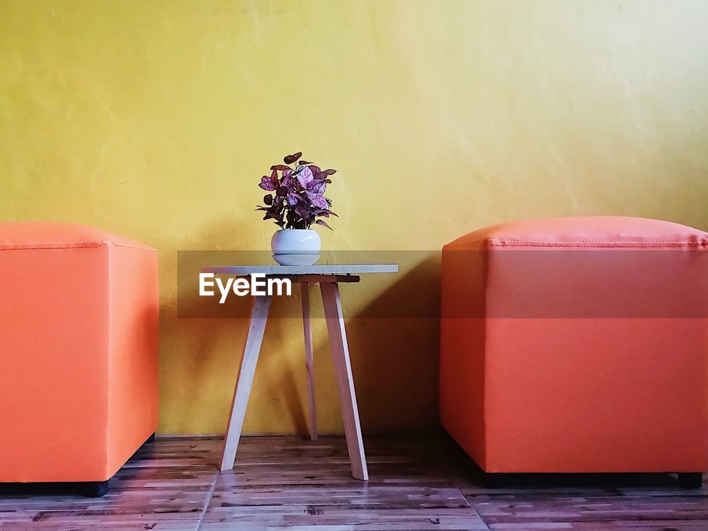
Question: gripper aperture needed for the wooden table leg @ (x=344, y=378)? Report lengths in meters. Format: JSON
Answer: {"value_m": 0.03}

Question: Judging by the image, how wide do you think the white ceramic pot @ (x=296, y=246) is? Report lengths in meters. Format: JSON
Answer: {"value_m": 0.10}

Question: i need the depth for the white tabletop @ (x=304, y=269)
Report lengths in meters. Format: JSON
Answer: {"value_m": 1.19}

